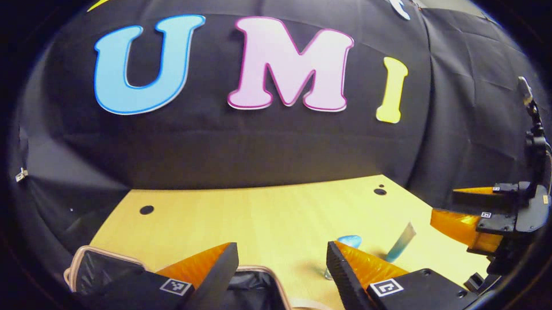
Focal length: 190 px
Prompt: Can you measure the spot at (285,140) to the light wooden table near (260,214)? [mm] Return JSON.
Response: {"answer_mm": 259}

Prompt: Which object has the greater depth, the slim pale-blue tube near (401,241) or the light wooden table near (260,214)? Return JSON.
Response: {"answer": "light wooden table"}

Prompt: Can you tell me which is farther away, the spot at (285,140) or the spot at (271,258)? Return JSON.
Response: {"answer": "spot at (285,140)"}

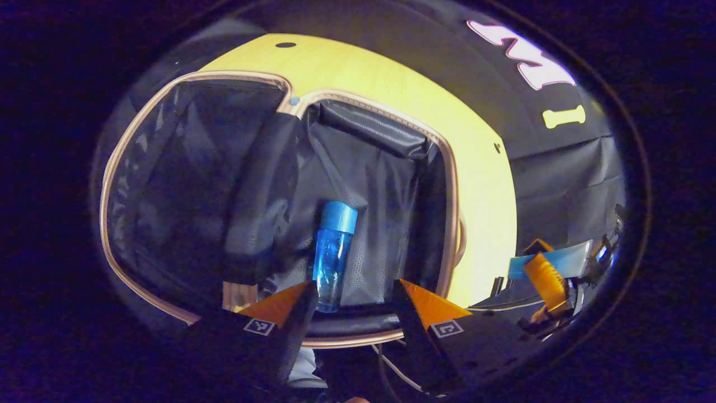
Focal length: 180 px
Prompt: Can you measure the spot at (259,215) to the spot at (332,138)? [mm] Return JSON.
Response: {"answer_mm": 152}

Prompt: Which object has the greater depth, the spot at (441,186) or the spot at (502,191)? Return JSON.
Response: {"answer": "spot at (502,191)"}

Prompt: Can you tell me which is farther away, the table near (391,95) or the spot at (483,179)? Return JSON.
Response: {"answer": "spot at (483,179)"}

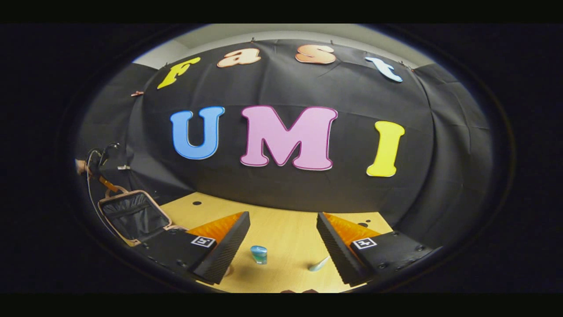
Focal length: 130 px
Prompt: Can you measure the tabletop near (286,234) to the spot at (367,120)? [mm] Return JSON.
Response: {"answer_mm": 619}

Prompt: Which object has the greater depth, the tabletop near (286,234) or the spot at (290,244)? Return JSON.
Response: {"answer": "tabletop near (286,234)"}

Prompt: Can you tell me which is farther away, the spot at (332,77) or the spot at (206,152)? Return JSON.
Response: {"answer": "spot at (206,152)"}

